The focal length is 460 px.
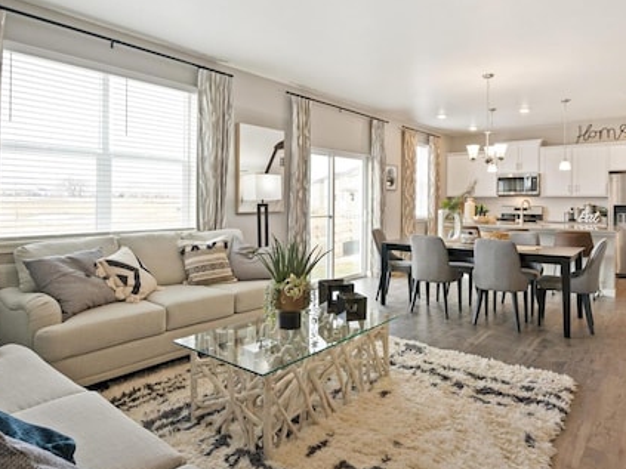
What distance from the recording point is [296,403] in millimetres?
2516

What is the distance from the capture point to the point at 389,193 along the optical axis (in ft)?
25.8

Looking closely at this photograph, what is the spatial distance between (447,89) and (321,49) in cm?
216

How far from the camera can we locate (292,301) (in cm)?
266

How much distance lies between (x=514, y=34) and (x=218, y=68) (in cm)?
284

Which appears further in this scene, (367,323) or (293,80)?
(293,80)

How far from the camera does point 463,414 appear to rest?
266 centimetres

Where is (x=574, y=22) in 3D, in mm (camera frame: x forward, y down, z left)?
(3674, -1674, -2056)

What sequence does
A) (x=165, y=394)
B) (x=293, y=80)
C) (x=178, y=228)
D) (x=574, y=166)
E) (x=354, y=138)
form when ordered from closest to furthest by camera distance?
(x=165, y=394) < (x=178, y=228) < (x=293, y=80) < (x=354, y=138) < (x=574, y=166)

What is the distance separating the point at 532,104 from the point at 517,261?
10.9 feet

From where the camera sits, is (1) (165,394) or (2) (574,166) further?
(2) (574,166)

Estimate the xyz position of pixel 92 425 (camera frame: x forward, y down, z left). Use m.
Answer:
(1.60, 0.65, 0.76)

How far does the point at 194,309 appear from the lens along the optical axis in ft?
11.1

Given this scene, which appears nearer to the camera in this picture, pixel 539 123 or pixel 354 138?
pixel 354 138

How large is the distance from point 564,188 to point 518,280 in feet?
15.9

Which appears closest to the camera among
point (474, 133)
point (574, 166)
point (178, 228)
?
point (178, 228)

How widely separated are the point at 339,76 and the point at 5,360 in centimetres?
438

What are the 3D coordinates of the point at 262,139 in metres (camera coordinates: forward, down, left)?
(5.28, -1.10, 0.59)

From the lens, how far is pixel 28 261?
9.91ft

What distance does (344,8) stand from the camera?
336 cm

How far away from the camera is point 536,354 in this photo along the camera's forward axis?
378 cm

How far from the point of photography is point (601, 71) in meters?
5.07

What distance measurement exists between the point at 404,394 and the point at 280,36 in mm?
3030
